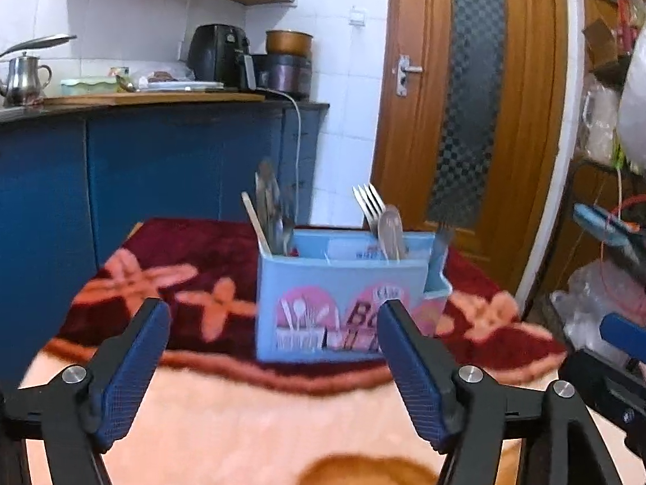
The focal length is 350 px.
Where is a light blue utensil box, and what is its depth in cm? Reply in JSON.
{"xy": [343, 299], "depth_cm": 28.1}
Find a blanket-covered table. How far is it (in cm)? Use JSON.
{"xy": [261, 433], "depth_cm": 21.9}
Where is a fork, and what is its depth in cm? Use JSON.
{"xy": [369, 200], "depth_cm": 34.5}
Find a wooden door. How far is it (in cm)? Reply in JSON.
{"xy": [469, 80], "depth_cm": 123.9}
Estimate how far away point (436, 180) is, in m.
1.423
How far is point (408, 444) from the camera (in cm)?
20.8
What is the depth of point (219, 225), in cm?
58.1
